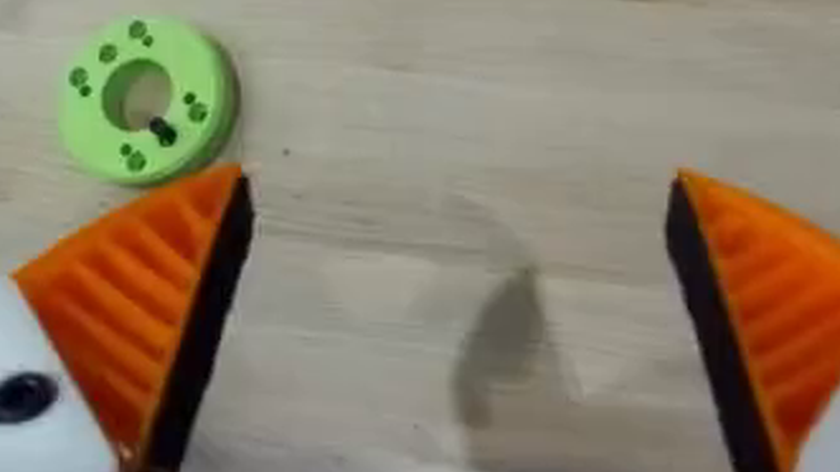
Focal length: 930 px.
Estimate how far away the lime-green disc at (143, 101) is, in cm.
47.8
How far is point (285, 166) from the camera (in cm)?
45.9
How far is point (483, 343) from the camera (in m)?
0.423
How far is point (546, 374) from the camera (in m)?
0.415
